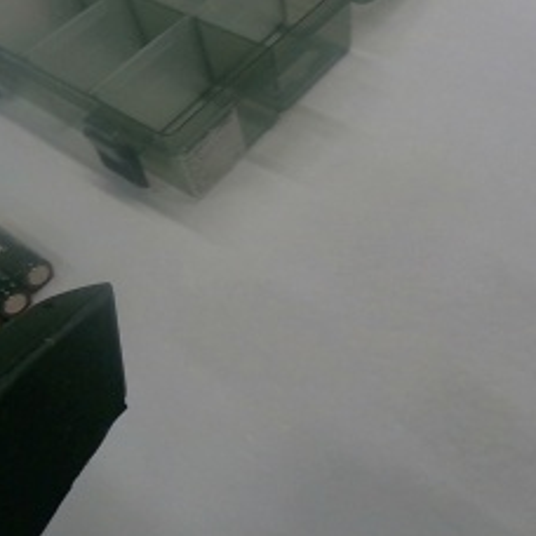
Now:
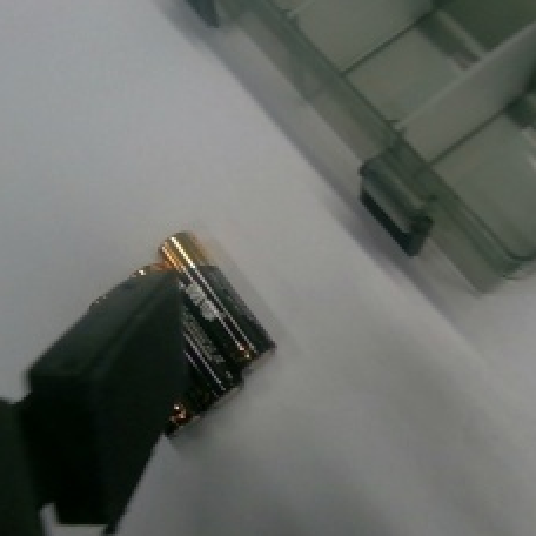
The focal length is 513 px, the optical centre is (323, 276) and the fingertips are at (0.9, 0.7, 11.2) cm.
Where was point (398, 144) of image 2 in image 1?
[99, 107]
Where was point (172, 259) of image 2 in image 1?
out of view
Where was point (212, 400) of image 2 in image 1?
[1, 305]
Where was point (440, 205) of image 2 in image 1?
[125, 131]
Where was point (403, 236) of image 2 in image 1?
[124, 169]
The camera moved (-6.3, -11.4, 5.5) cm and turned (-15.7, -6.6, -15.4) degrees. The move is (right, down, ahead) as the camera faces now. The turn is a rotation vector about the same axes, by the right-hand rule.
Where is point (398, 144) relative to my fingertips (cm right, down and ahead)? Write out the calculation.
Match in image 1: (99, 107)
Lens distortion: small
Without the rotation = (99, 107) rotated by (15.7, 6.6, 15.4) degrees = (215, -112)
Parallax in y = -112 - 144 = -256 px
Pixels from centre = -112 - 276 = -388 px
Depth = (focal length × move down - pixels from centre × move ahead) / parallax = (513 × (-11.4) - (-388) × 5.5) / (-256) = (-5848.2 - (-2134)) / (-256) = -3714.2 / (-256) = 14.5 cm
Right of the camera = (x - centre x) × depth / focal length = (398 - 323) × 14.5 / 513 = 2.1 cm
Down from the camera = (y - centre y) × depth / focal length = (144 - 276) × 14.5 / 513 = -3.7 cm
Offset = (right, down, depth) - fingertips = (2.1, -3.7, 14.5) - (0.9, 0.7, 11.2) = (1.2, -4.4, 3.3) cm
Is that point where the fingertips would close? no
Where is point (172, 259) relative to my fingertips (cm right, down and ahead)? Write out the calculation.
Match in image 1: out of view, so can't triangulate
Estimated depth ≈ 16.5 cm
Right of the camera = (x - centre x) × depth / focal length = (172 - 323) × 16.5 / 513 = -4.9 cm
Down from the camera = (y - centre y) × depth / focal length = (259 - 276) × 16.5 / 513 = -0.5 cm
Offset = (right, down, depth) - fingertips = (-4.9, -0.5, 16.5) - (0.9, 0.7, 11.2) = (-5.8, -1.2, 5.3) cm
Is that point where the fingertips would close? no
